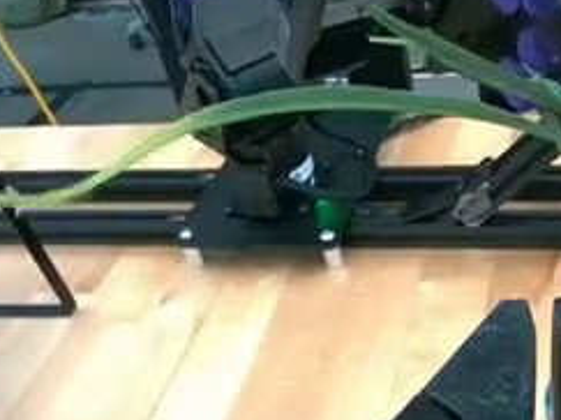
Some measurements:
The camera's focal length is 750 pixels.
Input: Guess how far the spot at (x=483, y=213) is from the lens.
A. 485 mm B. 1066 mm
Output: A
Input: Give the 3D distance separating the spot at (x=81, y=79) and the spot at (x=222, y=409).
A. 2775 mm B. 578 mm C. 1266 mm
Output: A
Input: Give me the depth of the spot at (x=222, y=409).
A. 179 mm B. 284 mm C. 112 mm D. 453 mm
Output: D
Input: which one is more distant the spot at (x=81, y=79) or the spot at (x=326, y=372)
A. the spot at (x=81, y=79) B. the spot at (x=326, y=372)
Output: A
